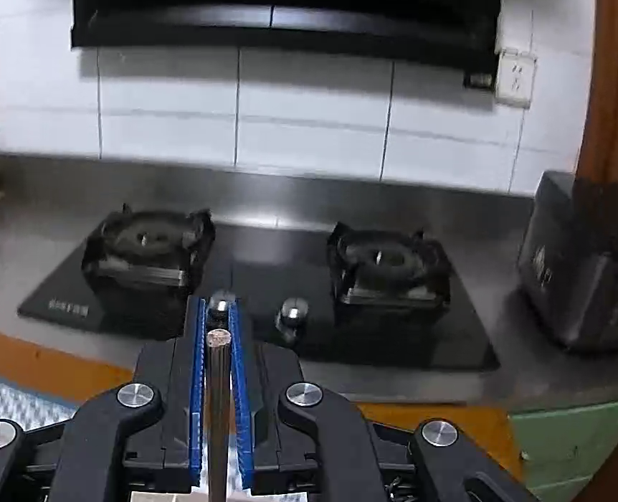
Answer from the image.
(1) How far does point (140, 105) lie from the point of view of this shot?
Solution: Roughly 889 millimetres.
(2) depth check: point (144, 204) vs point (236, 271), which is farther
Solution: Point (144, 204).
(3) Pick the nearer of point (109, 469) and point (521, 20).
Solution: Point (109, 469).
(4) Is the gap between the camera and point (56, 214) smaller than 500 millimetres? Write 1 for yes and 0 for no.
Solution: 0
